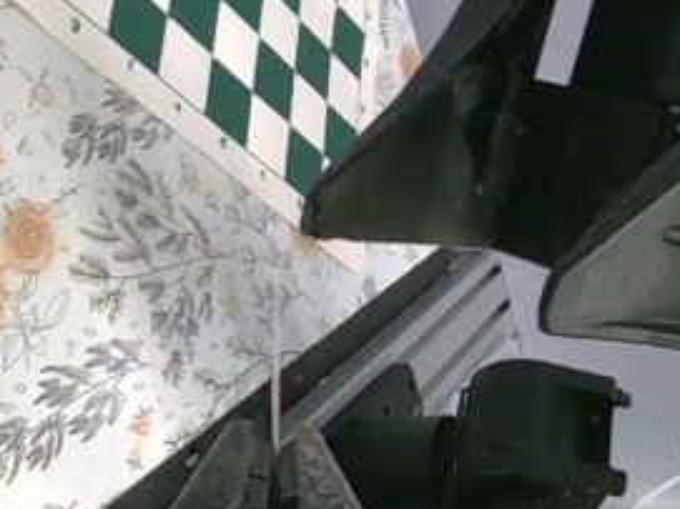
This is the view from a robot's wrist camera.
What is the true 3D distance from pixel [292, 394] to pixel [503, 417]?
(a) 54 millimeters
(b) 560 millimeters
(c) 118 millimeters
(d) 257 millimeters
(c) 118 millimeters
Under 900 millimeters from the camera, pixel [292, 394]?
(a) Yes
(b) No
(a) Yes
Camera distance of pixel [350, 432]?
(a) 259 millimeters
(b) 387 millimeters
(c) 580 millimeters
(c) 580 millimeters
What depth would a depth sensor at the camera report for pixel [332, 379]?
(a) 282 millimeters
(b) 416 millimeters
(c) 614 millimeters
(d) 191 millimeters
(c) 614 millimeters
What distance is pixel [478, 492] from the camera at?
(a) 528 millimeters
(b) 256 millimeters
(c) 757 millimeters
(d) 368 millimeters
(a) 528 millimeters
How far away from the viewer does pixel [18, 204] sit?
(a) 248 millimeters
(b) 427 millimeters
(b) 427 millimeters
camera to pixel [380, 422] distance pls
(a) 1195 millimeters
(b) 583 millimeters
(b) 583 millimeters
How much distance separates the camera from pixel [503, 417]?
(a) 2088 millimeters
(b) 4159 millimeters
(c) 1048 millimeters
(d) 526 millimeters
(d) 526 millimeters
